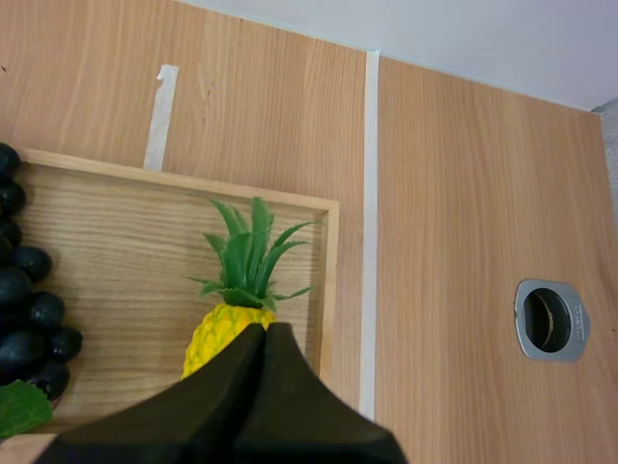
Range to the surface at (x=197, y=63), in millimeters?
It's 287 millimeters away.
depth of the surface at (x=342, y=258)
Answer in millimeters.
I'd say 287 millimeters.
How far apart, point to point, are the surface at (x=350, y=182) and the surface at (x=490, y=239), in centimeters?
Approximately 13.8 centimeters.
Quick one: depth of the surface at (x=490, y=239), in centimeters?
Around 33.0 centimeters.
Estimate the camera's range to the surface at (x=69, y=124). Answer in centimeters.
Maybe 25.1 centimeters.
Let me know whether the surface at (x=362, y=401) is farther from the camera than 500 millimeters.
no
